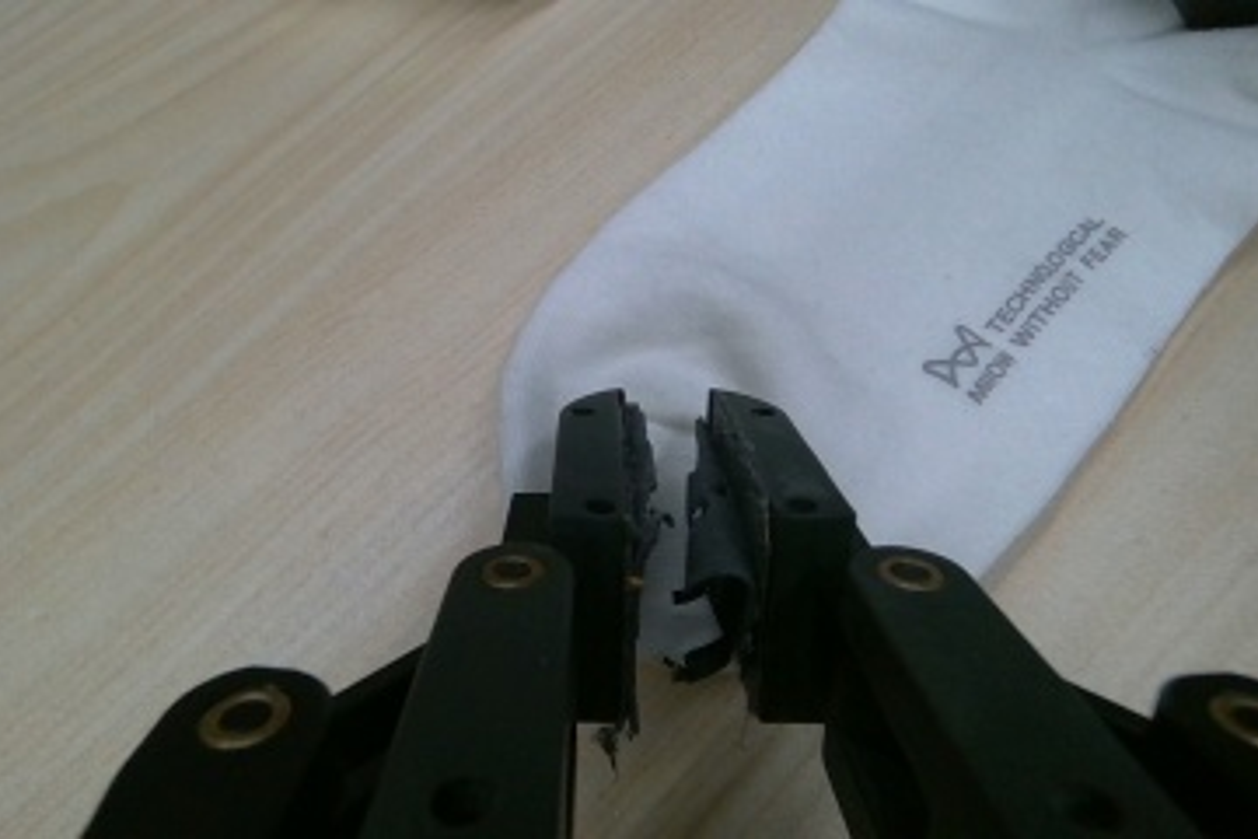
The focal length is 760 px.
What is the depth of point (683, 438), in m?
0.101
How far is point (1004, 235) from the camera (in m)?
0.132
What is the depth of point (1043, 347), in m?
0.123
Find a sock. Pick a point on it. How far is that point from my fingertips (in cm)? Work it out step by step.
Where the fingertips would meet: pixel (666, 470), depth ~ 11.4 cm
Sock: pixel (917, 260), depth ~ 13.0 cm
Ahead = object depth - fingertip depth = 13.0 - 11.4 = 1.6 cm
Right of the fingertips ~ 4.5 cm
Down from the fingertips ~ -3.5 cm
Distance = sqrt(ahead**2 + right**2 + down**2) = sqrt(1.6**2 + 4.5**2 + (-3.5)**2) = 5.9 cm
